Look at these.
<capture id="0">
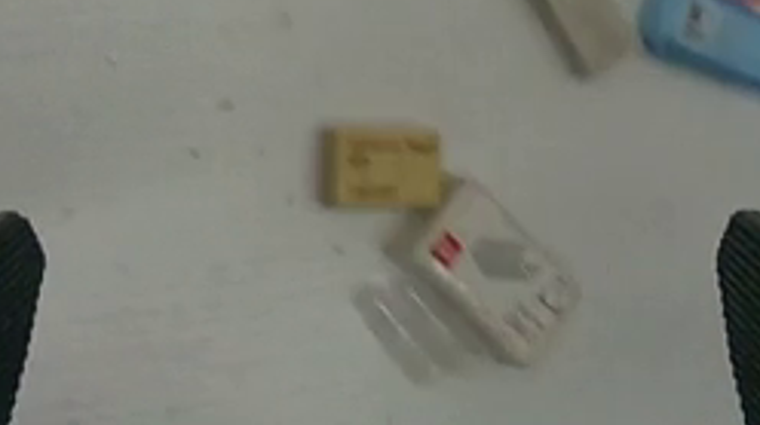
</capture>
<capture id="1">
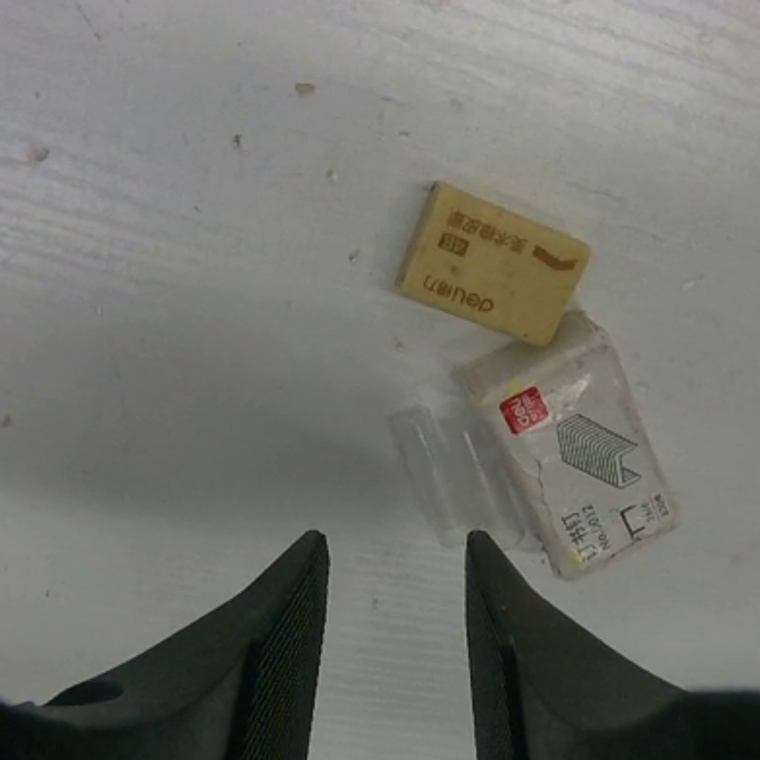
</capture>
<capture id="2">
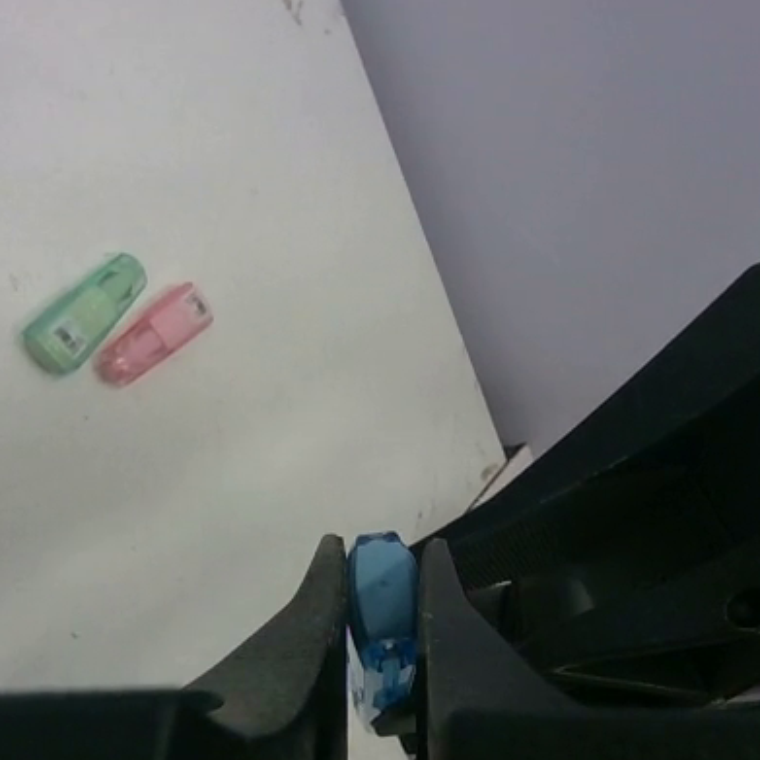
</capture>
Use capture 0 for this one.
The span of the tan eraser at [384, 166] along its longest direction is 0.036 m.
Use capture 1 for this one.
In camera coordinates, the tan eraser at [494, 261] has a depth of 0.144 m.
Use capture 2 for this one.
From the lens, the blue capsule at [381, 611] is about 0.141 m away.
